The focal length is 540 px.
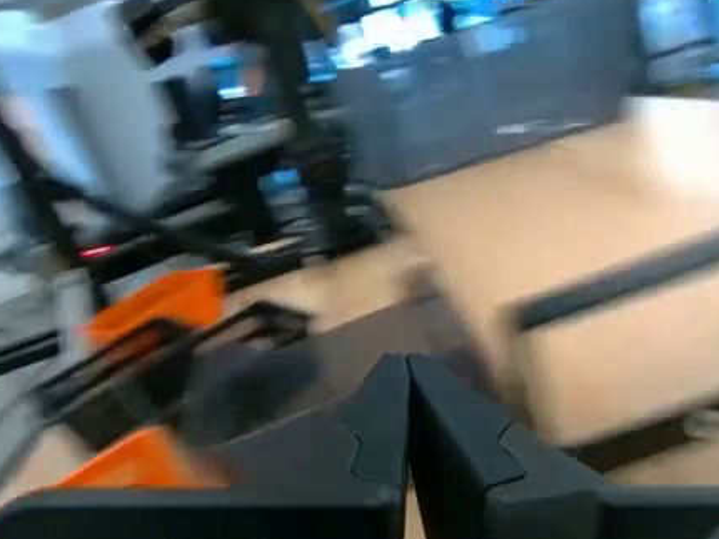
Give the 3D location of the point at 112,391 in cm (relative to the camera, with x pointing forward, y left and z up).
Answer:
(48.6, 22.4, -11.1)

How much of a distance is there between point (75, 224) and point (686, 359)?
0.78 m

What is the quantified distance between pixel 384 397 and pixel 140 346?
579 millimetres

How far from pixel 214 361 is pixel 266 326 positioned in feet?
0.46

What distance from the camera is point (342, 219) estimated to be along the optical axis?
754 millimetres

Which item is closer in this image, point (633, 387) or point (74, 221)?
point (633, 387)

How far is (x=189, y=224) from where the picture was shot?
3.519 ft

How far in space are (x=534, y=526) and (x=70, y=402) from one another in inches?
24.06

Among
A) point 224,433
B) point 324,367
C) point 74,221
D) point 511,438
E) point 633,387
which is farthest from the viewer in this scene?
point 74,221

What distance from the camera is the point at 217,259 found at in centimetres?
75.8

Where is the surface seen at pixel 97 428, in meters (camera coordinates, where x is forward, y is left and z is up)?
(0.482, 0.236, -0.143)

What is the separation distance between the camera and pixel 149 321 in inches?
23.85

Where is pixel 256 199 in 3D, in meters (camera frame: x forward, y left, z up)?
(1.072, 0.204, 0.138)

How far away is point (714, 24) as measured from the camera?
3.65m

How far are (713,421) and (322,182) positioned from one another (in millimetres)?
634

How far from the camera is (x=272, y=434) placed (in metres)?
0.29

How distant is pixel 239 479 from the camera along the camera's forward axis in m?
0.29

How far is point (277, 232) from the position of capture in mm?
1096

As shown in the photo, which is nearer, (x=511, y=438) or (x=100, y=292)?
(x=511, y=438)

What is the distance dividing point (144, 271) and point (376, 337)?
0.67 meters

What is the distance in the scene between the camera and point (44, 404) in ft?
1.78

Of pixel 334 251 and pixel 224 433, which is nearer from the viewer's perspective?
pixel 224 433

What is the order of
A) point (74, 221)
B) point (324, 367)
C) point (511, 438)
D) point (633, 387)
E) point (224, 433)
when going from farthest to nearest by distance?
point (74, 221) → point (324, 367) → point (224, 433) → point (633, 387) → point (511, 438)
